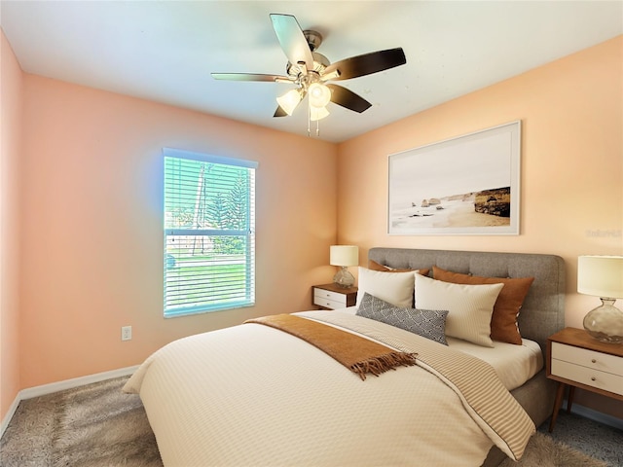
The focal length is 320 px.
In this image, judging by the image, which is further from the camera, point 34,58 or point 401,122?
point 401,122

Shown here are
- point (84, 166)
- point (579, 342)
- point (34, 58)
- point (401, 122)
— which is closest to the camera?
point (579, 342)

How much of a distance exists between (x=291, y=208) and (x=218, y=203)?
0.89 metres

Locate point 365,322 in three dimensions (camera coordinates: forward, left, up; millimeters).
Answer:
(2236, -381, -628)

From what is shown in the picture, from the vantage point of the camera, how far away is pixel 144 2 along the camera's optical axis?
1.71 metres

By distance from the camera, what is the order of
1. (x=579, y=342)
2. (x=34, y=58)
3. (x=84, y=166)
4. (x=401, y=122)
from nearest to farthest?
(x=579, y=342), (x=34, y=58), (x=84, y=166), (x=401, y=122)

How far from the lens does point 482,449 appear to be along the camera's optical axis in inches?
54.9

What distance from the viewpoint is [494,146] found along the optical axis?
2.60m

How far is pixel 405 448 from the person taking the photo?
1.16 meters

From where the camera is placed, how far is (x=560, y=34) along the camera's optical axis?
6.49 ft

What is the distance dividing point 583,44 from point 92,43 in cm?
321

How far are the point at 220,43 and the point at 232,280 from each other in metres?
2.22

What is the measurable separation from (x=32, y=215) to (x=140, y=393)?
170 cm

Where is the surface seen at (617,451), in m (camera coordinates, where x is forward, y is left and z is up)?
(1.84, -1.77, -1.27)

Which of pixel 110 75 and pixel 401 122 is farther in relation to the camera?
pixel 401 122

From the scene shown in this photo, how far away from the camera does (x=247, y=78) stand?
75.8 inches

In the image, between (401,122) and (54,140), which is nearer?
(54,140)

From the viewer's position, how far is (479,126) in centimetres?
271

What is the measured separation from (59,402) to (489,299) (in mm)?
3180

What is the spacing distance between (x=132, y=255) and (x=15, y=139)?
1168 mm

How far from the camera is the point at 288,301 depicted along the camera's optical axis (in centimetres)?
379

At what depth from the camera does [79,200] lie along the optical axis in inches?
104

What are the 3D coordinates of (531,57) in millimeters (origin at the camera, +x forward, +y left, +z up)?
(2227, -1540, 1233)
